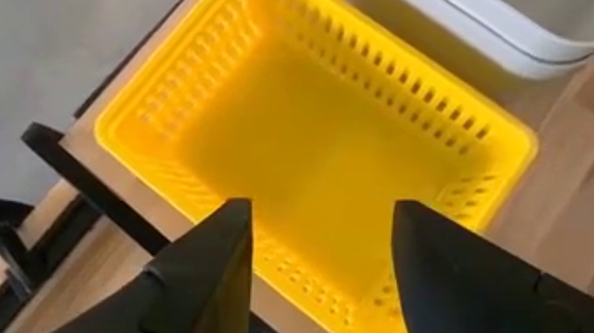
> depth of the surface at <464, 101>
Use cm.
The z-distance from the camera to the surface at <464, 101> is 24.9 cm.
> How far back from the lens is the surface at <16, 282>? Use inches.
Relative to the camera, the surface at <16, 282> sits at a depth of 16.6 in.
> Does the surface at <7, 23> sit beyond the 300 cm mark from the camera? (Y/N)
N
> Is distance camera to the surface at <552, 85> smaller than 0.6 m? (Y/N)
Y
